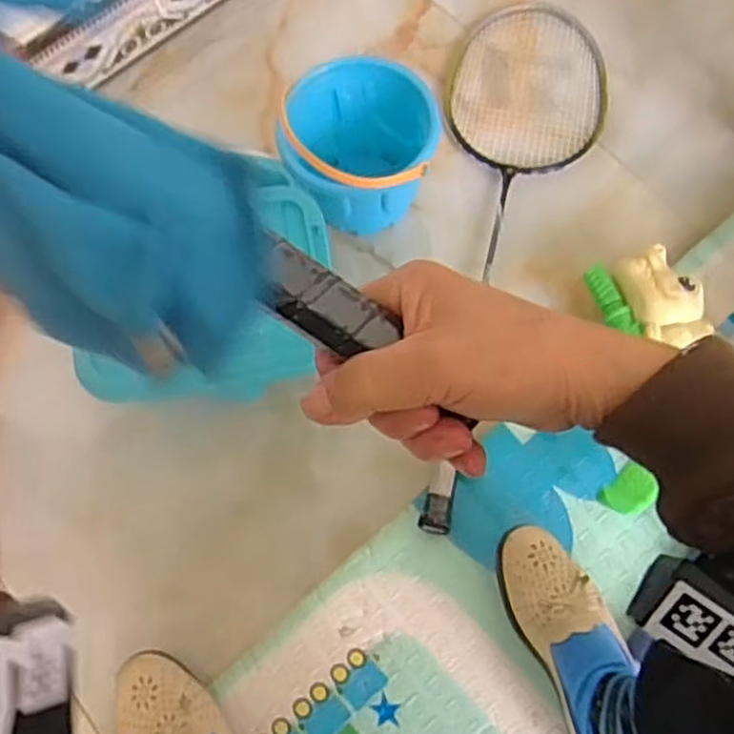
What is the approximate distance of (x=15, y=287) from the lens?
25.9 cm

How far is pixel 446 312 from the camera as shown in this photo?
0.898 ft

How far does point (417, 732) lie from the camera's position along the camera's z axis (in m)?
0.675

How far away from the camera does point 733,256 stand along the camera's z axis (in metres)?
0.815

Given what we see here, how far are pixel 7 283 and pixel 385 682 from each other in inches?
21.89

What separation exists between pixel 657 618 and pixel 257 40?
0.940m

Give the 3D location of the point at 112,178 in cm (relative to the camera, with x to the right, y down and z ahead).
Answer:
(-8.1, -6.0, 23.9)

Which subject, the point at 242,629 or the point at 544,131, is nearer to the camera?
the point at 242,629

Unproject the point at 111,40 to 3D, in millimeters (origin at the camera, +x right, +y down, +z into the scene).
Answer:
(-320, -408, 933)

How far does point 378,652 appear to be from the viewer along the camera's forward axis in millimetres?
700

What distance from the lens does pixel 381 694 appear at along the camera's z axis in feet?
2.254

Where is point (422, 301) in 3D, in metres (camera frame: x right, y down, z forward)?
(0.021, -0.024, 0.278)

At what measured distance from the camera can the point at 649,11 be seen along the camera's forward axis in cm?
122.6

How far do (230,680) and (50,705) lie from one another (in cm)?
54.0

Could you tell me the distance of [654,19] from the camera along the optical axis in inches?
48.44

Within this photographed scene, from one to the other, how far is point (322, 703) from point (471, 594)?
0.560 feet

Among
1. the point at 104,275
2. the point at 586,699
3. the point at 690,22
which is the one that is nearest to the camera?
the point at 104,275

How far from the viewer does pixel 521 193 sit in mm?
846

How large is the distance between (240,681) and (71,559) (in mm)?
223

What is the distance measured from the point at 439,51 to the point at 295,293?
2.631ft

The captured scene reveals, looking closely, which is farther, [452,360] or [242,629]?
[242,629]

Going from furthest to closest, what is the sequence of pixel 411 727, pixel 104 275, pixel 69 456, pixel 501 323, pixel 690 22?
pixel 690 22
pixel 69 456
pixel 411 727
pixel 501 323
pixel 104 275
